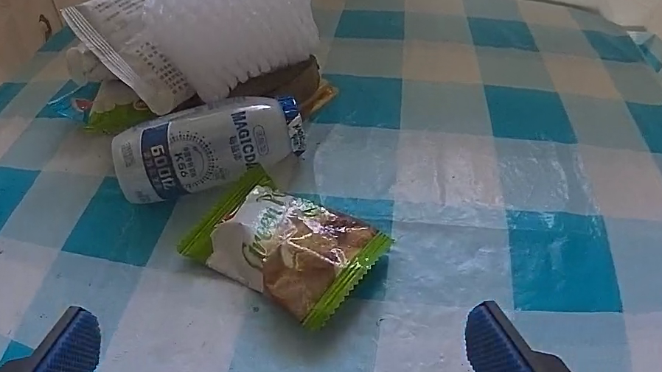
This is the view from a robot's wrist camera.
**Question:** the white plastic bottle how wide
Use inches. Digits only.
**Answer:** 1.6

**Question:** Depth to the green snack wrapper, please. Use inches. Digits only.
**Answer:** 7.1

**Question:** If you measured the white plastic bottle with a tape, what would you get along its longest side in inches? Digits only.
**Answer:** 3.8

**Question:** Could you estimate how far the white plastic bottle is from the camera in inches? Digits only.
**Answer:** 8.3

